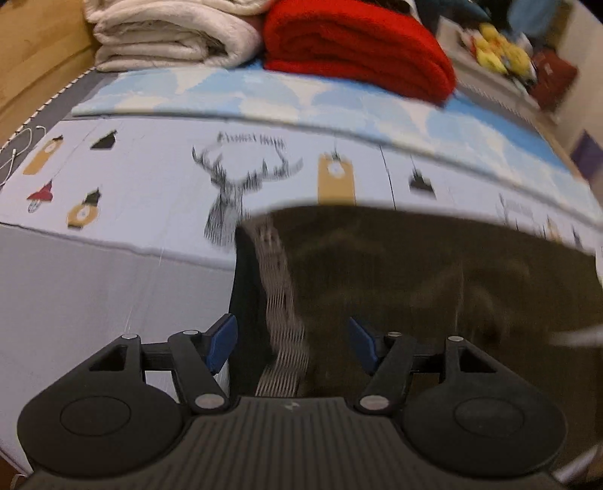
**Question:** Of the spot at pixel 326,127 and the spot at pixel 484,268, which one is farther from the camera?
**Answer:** The spot at pixel 326,127.

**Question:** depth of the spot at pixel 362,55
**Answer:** Approx. 22.9 inches.

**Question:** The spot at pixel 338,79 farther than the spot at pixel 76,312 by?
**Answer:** Approx. 15.8 inches.

